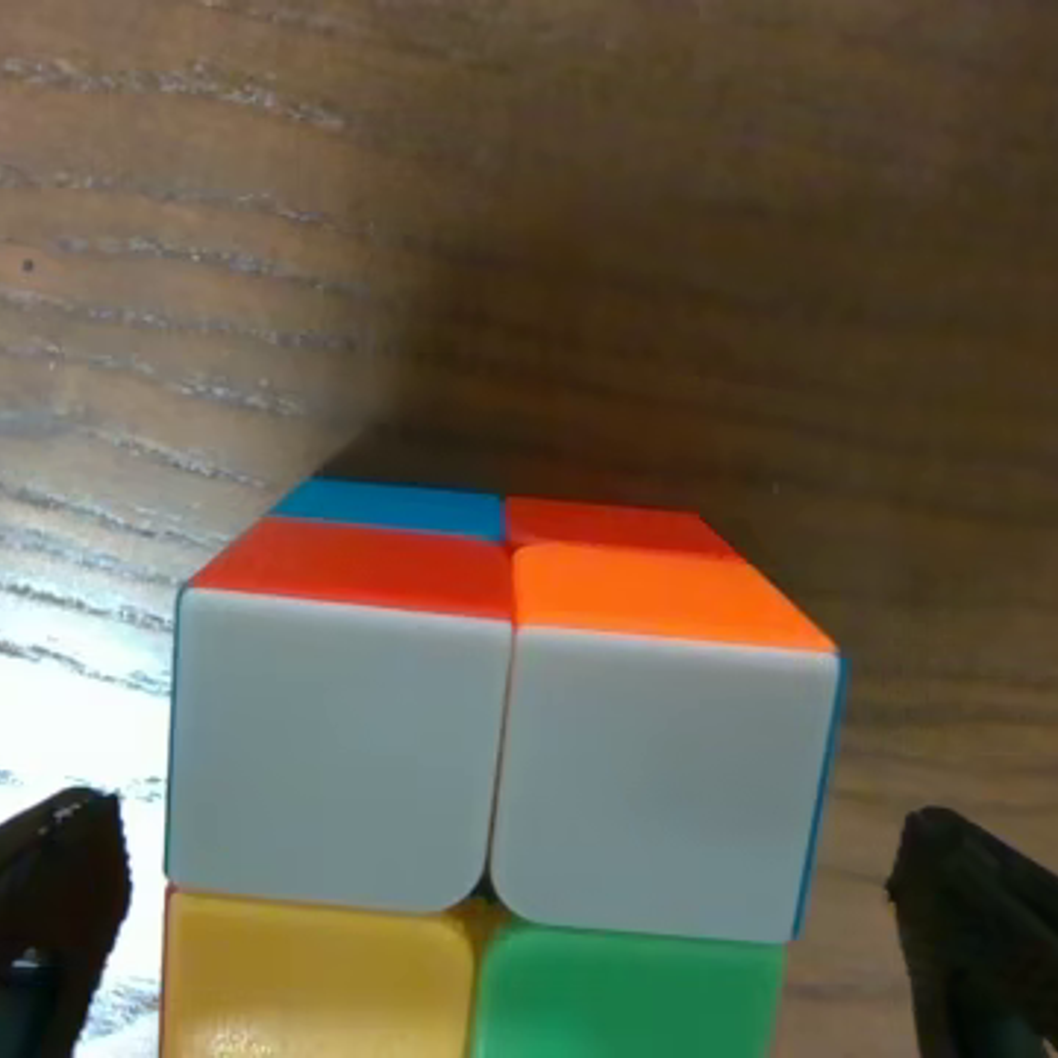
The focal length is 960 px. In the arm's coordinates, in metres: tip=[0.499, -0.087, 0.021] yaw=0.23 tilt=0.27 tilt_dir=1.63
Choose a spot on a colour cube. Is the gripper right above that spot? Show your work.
Colour cube: pixel (506, 689)
Going straight down, the gripper lands at: (500, 875)
Error right in the image: about -0.001 m
Error up in the image: about 0.027 m
Image right, in the arm's axes = (cos(yaw), sin(yaw)) = (cos(0.23), sin(0.23)) = (0.974, 0.228)
Image up, in the arm's axes = (-sin(yaw), cos(yaw)) = (-0.228, 0.974)
Move = error right * image right + error up * image up = -0.001 * (0.974, 0.228) + 0.027 * (-0.228, 0.974) = (-0.007, 0.026) m
Goal = tip + move = (0.499, -0.087) + (-0.007, 0.026) = (0.492, -0.061) m
Distance to move = sqrt((-0.007)^2 + 0.026^2) = 0.027 m
Lined up (within 0.02 m)? 0.027 >= 0.02, so no
